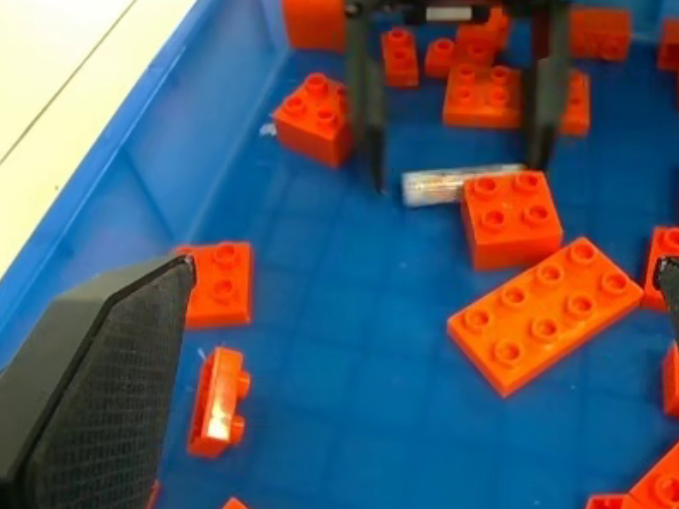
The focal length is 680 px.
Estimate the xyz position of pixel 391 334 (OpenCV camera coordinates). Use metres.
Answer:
(0.018, 0.027, 0.231)

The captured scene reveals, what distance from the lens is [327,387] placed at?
8.77 inches

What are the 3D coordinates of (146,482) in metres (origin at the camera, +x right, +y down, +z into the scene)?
(-0.023, 0.027, 0.082)

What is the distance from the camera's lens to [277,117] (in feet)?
0.917

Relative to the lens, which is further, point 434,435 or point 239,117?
point 239,117

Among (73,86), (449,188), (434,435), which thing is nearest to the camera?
(434,435)

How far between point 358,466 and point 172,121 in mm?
135

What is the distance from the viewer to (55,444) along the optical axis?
62 mm

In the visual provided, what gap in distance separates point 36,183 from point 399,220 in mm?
161

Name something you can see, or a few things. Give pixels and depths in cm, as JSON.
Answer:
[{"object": "orange brick", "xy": [511, 219], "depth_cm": 23.4}]

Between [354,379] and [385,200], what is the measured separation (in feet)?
0.249

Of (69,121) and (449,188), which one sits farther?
(69,121)

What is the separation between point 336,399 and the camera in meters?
0.220

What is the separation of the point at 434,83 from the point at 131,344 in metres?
0.249

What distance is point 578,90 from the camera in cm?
27.5

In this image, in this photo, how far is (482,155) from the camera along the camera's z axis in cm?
27.3

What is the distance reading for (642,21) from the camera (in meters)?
0.303

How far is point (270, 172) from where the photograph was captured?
0.280 m
